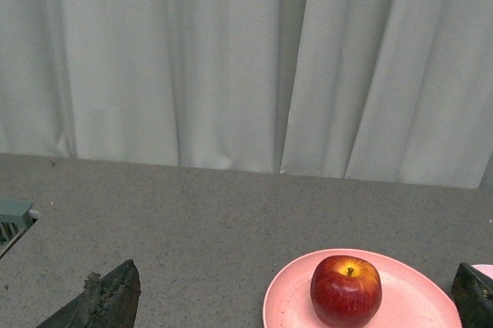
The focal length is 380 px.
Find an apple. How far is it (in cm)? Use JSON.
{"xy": [346, 289], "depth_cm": 39.3}
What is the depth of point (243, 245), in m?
0.558
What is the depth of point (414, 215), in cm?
65.4
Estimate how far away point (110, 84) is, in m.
0.678
